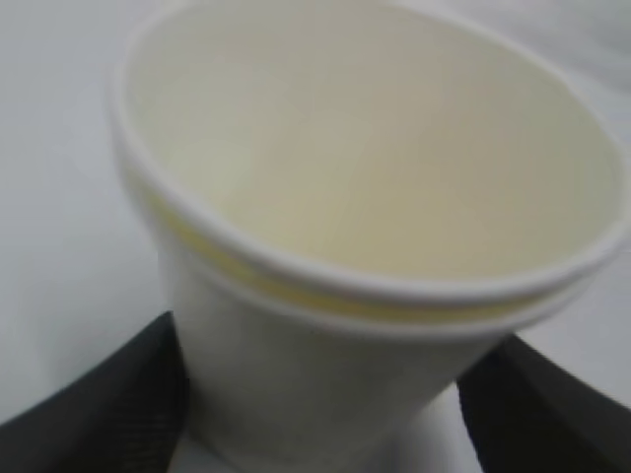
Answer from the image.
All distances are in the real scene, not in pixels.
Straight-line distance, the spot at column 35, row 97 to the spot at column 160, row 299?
11.0 cm
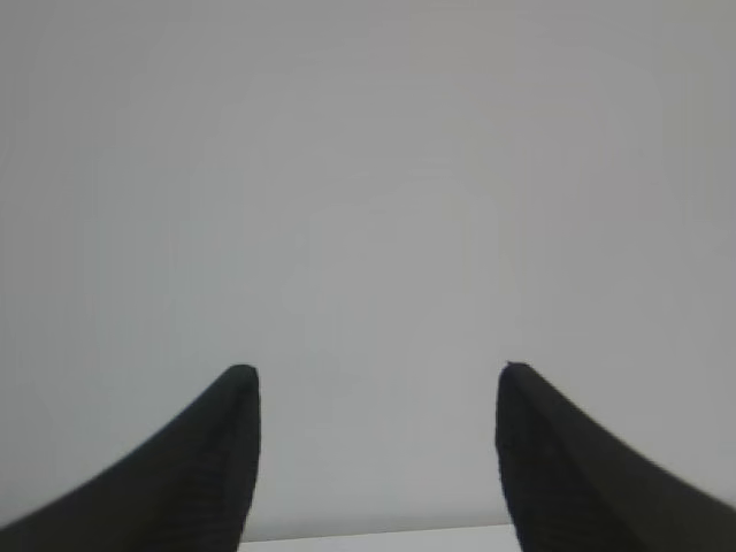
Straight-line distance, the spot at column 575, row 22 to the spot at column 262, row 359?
40.2 cm
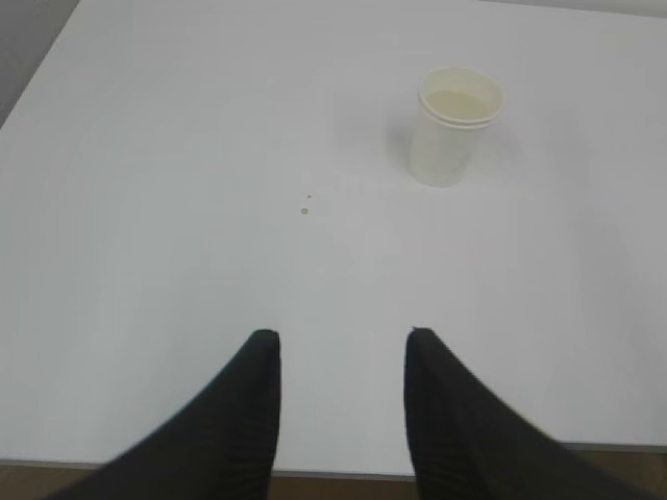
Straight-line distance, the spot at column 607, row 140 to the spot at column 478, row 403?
52.2 cm
